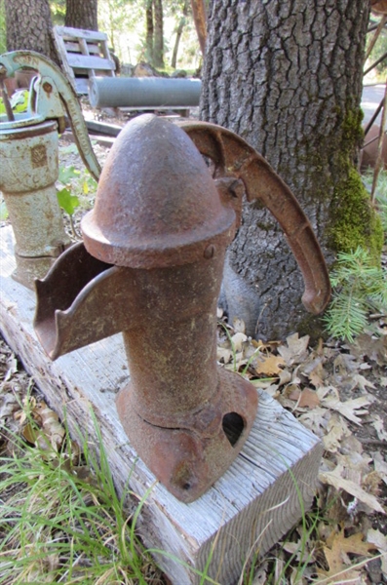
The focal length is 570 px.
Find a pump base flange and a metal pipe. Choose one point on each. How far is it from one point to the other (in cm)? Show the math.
Pump base flange: pixel (192, 440), depth ≈ 63.8 cm
Metal pipe: pixel (143, 92), depth ≈ 356.8 cm
Difference in the image plane ≈ 145.4 cm
Depth difference = 356.8 − 63.8 = 293.0 cm
Straight-line distance = √(difference in the image plane² + depth difference²) = √(145.4² + 293.0²) = 327.1 cm
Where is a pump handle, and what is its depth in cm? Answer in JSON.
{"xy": [272, 198], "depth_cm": 63.9}
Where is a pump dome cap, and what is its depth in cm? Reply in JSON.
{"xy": [155, 200], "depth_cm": 49.8}
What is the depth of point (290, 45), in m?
0.886
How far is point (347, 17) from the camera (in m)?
0.883
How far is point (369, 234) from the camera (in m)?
1.080
